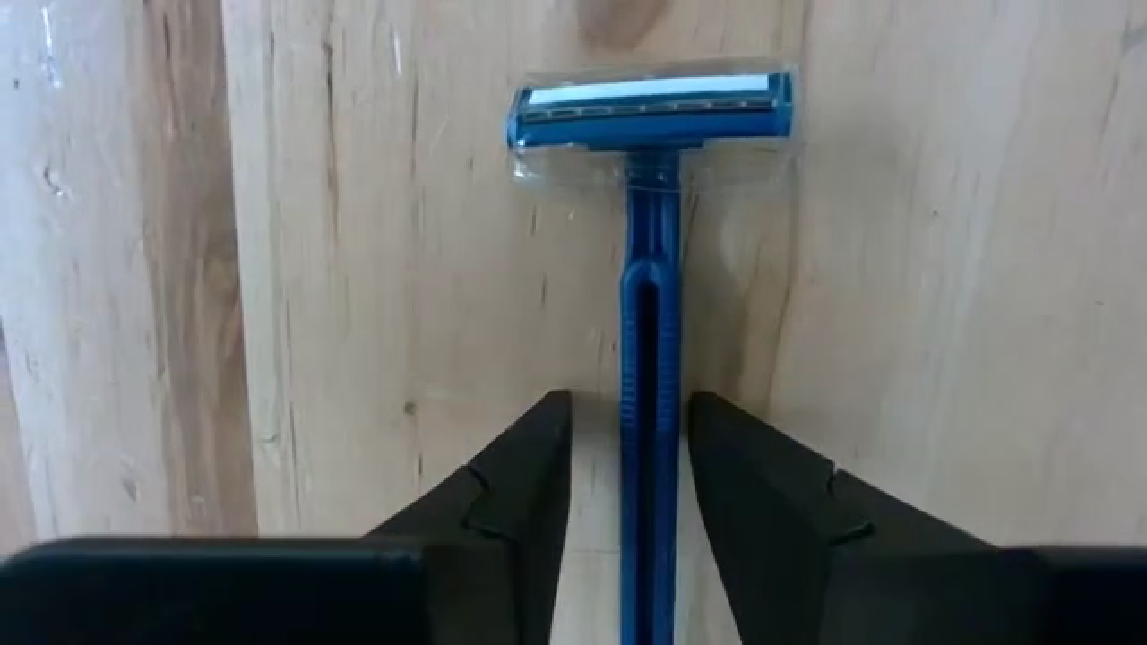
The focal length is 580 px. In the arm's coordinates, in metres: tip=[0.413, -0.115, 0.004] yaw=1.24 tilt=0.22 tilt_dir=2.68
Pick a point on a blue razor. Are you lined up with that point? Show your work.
Blue razor: at (649, 361)
Where the gripper would land: (630, 428)
Offset right in the image: about 0.001 m
Offset up in the image: about 0.016 m
Image right, in the arm's axes = (cos(yaw), sin(yaw)) = (cos(1.24), sin(1.24)) = (0.325, 0.946)
Image up, in the arm's axes = (-sin(yaw), cos(yaw)) = (-0.946, 0.325)
Move = offset right * image right + offset up * image up = 0.001 * (0.325, 0.946) + 0.016 * (-0.946, 0.325) = (-0.015, 0.006) m
Target = tip + move = (0.413, -0.115) + (-0.015, 0.006) = (0.398, -0.109) m
Length of the move = sqrt((-0.015)^2 + 0.006^2) = 0.016 m
Lined up (within 0.02 m)? 0.016 < 0.02, so yes
